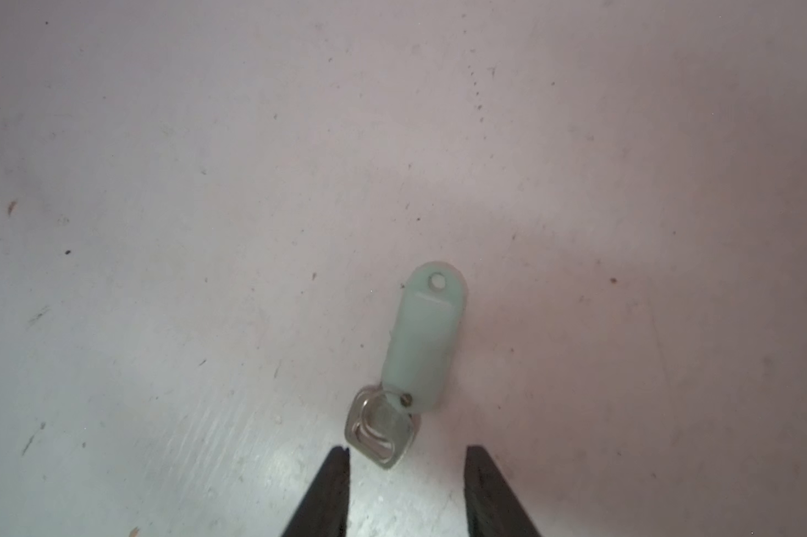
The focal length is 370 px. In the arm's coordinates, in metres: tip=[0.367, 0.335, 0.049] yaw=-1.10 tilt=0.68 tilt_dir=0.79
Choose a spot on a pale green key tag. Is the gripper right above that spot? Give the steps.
Pale green key tag: pixel (387, 405)
Where the gripper would land: (423, 430)
Offset right in the picture ≈ -0.013 m
Offset up in the picture ≈ 0.008 m
Picture right, in the arm's axes = (cos(yaw), sin(yaw)) = (cos(-1.10), sin(-1.10)) = (0.454, -0.891)
Picture up, in the arm's axes = (-sin(yaw), cos(yaw)) = (0.891, 0.454)
Move = offset right · picture right + offset up · picture up = -0.013 · (0.454, -0.891) + 0.008 · (0.891, 0.454) = (0.001, 0.015) m
Goal = tip + move = (0.367, 0.335) + (0.001, 0.015) = (0.368, 0.350) m
Length of the move = √(0.001² + 0.015²) = 0.015 m
Lined up (within 0.02 m)? 0.015 < 0.02, so yes
